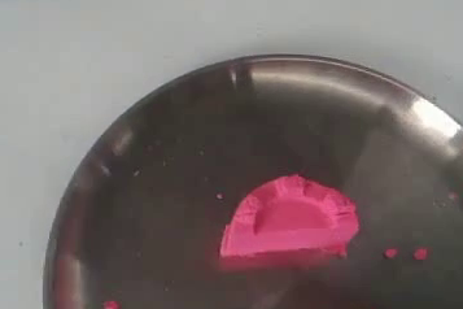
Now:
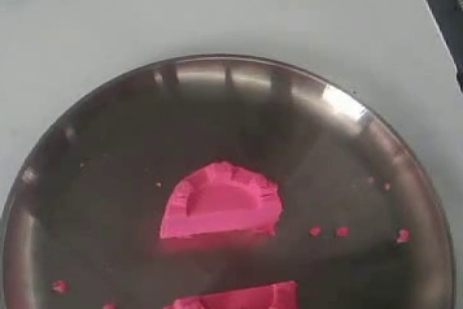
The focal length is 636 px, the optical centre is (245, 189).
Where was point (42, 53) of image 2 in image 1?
[95, 49]
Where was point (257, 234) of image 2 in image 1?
[326, 254]
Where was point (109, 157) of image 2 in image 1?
[166, 164]
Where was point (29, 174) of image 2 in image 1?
[82, 181]
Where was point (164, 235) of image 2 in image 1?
[225, 253]
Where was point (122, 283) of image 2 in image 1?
[179, 305]
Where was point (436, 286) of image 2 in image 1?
out of view
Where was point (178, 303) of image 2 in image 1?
out of view
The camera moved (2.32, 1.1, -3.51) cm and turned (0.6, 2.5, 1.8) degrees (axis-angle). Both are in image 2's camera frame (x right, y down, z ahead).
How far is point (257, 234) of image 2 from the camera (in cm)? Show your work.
In image 1: (326, 254)
Lens distortion: small
Without the rotation = (326, 254) rotated by (-0.6, -2.5, -1.8) degrees = (300, 258)
Shift in x = 300 − 257 = 43 px
Pixels from centre = 300 − 245 = 55 px
Depth = (focal length × move right − pixels from centre × move ahead) ÷ shift = (636 × 2.32 − 55 × (-3.51)) ÷ 43 = (1475.52 − (-193.05)) ÷ 43 = 1668.57 ÷ 43 = 38.8 cm
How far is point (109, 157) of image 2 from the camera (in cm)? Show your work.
In image 1: (166, 164)
Lens distortion: small
Without the rotation = (166, 164) rotated by (-0.6, -2.5, -1.8) degrees = (137, 173)
Shift in x = 137 − 109 = 28 px
Pixels from centre = 137 − 245 = -108 px
Depth = (focal length × move right − pixels from centre × move ahead) ÷ shift = (636 × 2.32 − (-108) × (-3.51)) ÷ 28 = (1475.52 − 379.08) ÷ 28 = 1096.44 ÷ 28 = 39.2 cm
